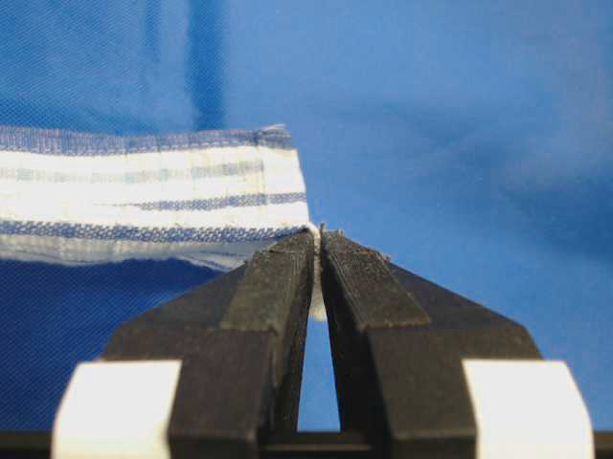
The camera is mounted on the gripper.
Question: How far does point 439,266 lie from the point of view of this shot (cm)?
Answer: 27.3 centimetres

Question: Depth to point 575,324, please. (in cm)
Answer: 28.1 centimetres

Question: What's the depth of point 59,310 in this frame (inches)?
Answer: 9.1 inches

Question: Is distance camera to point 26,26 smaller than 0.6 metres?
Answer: yes

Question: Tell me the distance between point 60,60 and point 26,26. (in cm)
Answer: 2.2 centimetres

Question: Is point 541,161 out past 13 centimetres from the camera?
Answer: yes

